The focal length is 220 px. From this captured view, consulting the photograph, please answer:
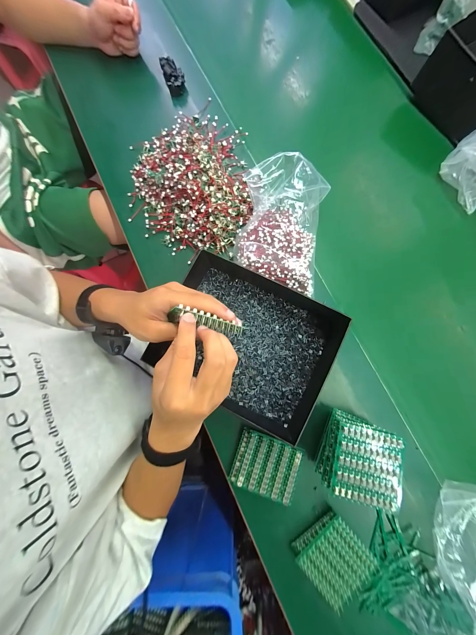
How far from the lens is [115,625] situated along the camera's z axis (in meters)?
0.48

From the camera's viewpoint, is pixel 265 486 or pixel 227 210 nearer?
pixel 265 486

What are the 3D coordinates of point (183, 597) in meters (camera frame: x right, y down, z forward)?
(-0.091, 0.473, 0.369)

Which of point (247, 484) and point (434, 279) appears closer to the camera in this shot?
point (247, 484)

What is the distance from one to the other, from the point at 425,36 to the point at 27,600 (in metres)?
1.10

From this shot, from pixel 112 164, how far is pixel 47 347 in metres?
0.43

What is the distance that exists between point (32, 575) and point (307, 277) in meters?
0.43

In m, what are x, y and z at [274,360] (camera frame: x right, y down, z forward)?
(0.055, 0.066, 0.331)

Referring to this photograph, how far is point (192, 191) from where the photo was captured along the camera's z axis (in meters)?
0.37

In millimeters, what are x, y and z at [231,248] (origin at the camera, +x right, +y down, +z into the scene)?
(-13, -132, 417)

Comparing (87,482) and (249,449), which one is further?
(249,449)

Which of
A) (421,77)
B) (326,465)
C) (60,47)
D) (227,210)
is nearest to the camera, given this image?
(326,465)

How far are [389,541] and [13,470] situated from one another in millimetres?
486

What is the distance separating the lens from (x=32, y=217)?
0.53 meters

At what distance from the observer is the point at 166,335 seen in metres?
0.24

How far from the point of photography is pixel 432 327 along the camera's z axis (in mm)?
576

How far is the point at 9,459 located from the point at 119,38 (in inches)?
30.17

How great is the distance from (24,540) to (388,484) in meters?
0.37

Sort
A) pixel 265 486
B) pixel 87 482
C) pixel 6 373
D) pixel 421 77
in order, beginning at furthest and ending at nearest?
1. pixel 421 77
2. pixel 265 486
3. pixel 87 482
4. pixel 6 373

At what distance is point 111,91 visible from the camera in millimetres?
501

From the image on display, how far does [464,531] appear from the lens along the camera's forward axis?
29.6cm

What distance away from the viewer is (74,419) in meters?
0.24

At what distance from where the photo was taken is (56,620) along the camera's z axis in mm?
177
